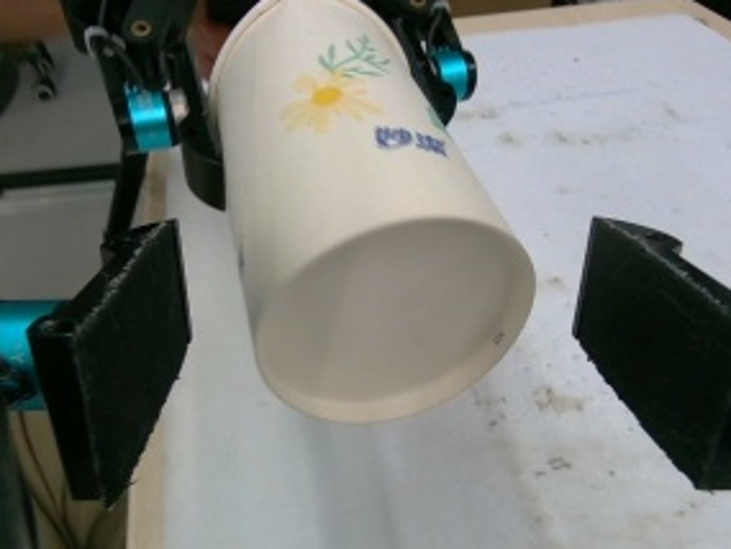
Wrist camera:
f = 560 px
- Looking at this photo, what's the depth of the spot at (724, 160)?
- 39.1 centimetres
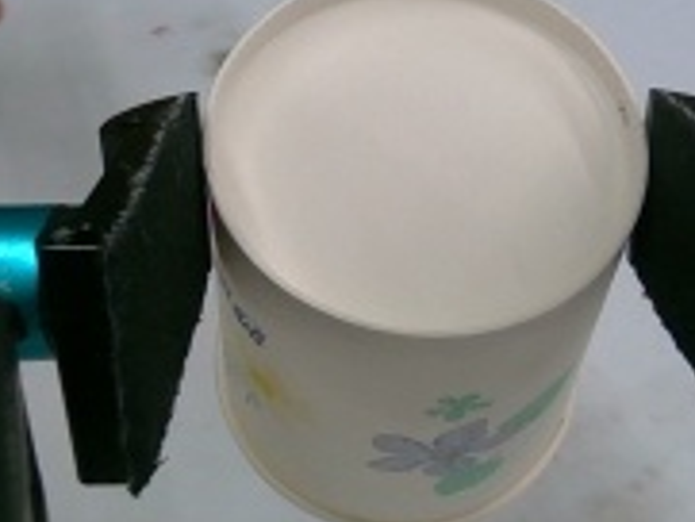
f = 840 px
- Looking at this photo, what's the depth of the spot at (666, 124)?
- 9.9 centimetres
